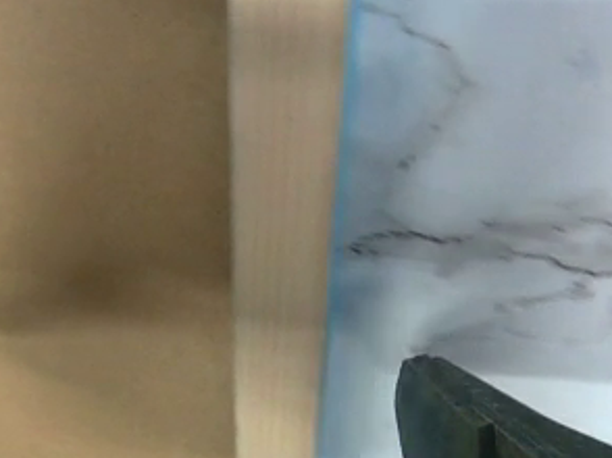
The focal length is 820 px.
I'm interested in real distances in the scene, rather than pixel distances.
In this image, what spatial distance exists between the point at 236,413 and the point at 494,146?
0.229 ft

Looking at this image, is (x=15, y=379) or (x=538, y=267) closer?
(x=538, y=267)

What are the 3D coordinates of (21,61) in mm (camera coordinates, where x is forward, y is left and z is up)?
(132, 47, 28)

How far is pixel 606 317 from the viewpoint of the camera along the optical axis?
0.15m

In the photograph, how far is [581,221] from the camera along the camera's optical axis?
136 mm

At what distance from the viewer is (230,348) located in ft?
0.51

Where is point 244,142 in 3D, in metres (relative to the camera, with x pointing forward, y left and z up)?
(0.125, 0.010, 0.013)

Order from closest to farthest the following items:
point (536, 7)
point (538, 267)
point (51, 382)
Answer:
point (536, 7) → point (538, 267) → point (51, 382)

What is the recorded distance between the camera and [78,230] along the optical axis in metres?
0.15

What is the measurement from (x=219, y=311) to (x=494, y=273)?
49 mm

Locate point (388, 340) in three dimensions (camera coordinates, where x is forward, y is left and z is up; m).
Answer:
(0.156, -0.015, -0.021)

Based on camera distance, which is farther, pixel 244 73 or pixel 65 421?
pixel 65 421

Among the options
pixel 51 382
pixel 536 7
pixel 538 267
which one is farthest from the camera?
pixel 51 382

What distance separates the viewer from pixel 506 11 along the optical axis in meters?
0.12

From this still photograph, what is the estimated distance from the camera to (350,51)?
0.12 meters

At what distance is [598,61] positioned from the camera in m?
0.12

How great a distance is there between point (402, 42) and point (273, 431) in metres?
0.08

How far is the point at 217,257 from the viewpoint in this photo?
0.15m

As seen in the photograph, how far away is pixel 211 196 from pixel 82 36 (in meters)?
0.03

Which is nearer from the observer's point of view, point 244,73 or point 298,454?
point 244,73

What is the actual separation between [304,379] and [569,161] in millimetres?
57

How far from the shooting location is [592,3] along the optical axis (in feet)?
0.38
